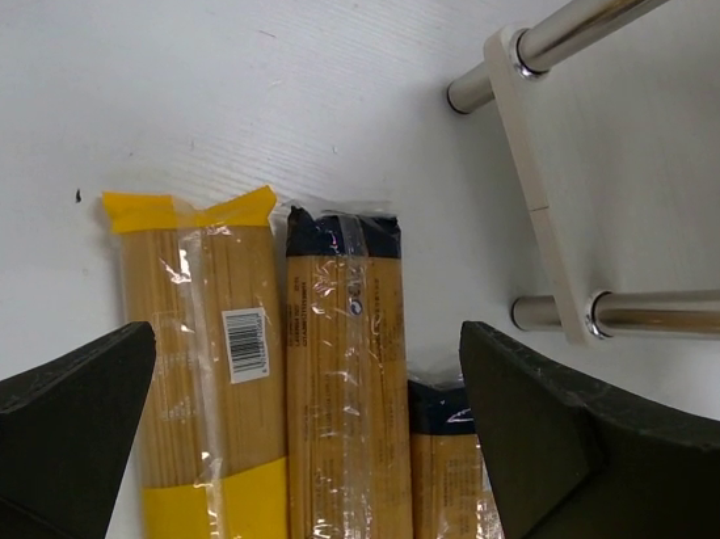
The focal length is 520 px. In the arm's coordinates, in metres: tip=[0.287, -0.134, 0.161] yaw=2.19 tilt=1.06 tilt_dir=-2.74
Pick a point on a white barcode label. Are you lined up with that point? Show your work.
White barcode label: at (243, 324)
Going straight down, the gripper lands at: (227, 338)
Gap right in the picture ≈ 0.009 m
Gap up in the picture ≈ 0.007 m
Picture right, in the arm's axes = (cos(yaw), sin(yaw)) = (cos(2.19), sin(2.19)) = (-0.580, 0.814)
Picture up, in the arm's axes = (-sin(yaw), cos(yaw)) = (-0.814, -0.580)
Move = gap right × picture right + gap up × picture up = 0.009 × (-0.580, 0.814) + 0.007 × (-0.814, -0.580) = (-0.011, 0.003) m
Goal = tip + move = (0.287, -0.134) + (-0.011, 0.003) = (0.276, -0.131) m
Length of the move = √((-0.011)² + 0.003²) = 0.011 m
Lined up (within 0.02 m)? 0.011 < 0.02, so yes
